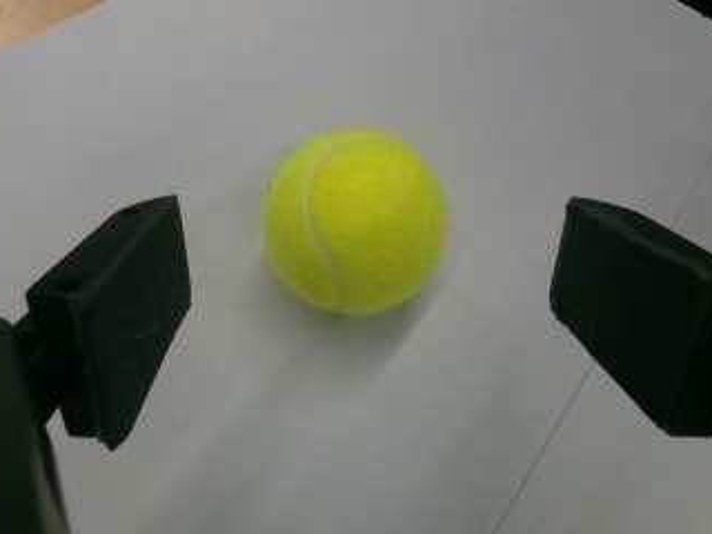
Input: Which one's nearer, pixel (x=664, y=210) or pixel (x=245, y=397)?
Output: pixel (x=245, y=397)
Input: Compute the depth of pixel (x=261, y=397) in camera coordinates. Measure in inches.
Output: 6.8 inches
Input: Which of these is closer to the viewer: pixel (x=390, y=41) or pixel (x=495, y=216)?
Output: pixel (x=495, y=216)
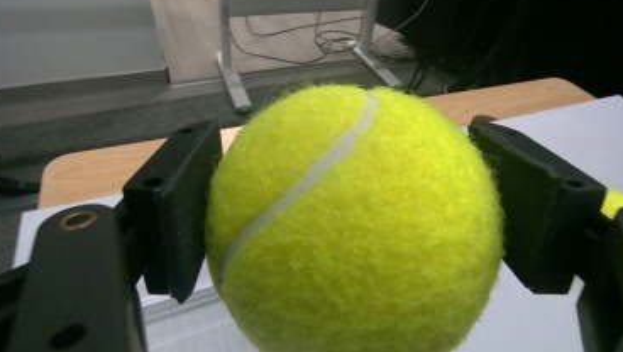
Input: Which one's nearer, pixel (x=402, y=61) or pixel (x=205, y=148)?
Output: pixel (x=205, y=148)
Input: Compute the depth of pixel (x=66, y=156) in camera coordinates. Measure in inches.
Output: 15.7 inches
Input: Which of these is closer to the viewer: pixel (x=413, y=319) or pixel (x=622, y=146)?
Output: pixel (x=413, y=319)
